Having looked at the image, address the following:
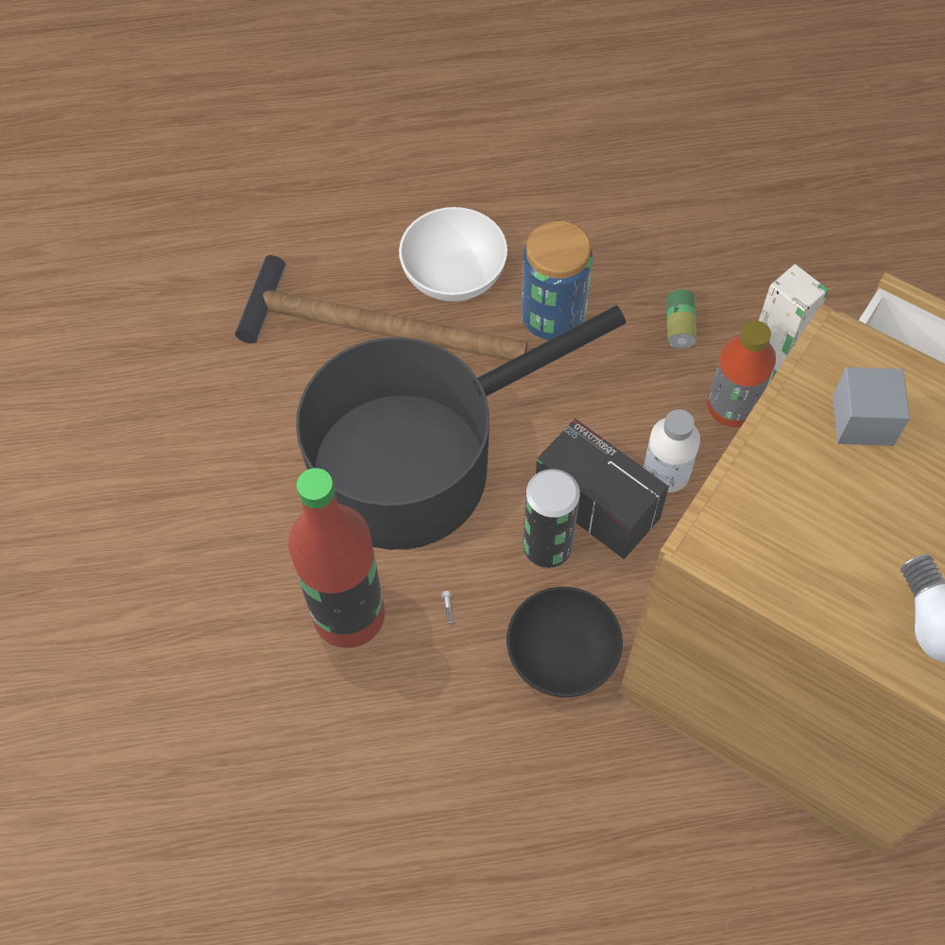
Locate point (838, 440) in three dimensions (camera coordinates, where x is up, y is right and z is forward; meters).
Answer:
(0.025, 0.295, 1.040)

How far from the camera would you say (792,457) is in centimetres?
103.9

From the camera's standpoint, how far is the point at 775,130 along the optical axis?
1.66 metres

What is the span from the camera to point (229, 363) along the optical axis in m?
1.50

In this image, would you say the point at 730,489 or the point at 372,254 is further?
the point at 372,254

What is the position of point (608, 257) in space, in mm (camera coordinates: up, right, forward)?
(261, 164, 1566)

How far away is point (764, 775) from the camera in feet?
4.09

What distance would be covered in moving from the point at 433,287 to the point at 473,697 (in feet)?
1.66

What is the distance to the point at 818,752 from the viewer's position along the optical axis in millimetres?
1123

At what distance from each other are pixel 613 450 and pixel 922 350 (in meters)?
0.35

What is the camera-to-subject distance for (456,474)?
4.682 feet

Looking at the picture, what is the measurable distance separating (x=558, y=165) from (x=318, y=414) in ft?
1.58

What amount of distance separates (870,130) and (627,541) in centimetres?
69.1

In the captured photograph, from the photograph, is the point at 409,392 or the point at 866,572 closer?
the point at 866,572

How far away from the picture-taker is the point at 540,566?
1375 mm

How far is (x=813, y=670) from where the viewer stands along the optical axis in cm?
100.1

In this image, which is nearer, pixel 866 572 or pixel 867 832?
pixel 866 572

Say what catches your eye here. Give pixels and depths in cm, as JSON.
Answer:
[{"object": "can", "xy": [550, 518], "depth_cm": 126.5}]
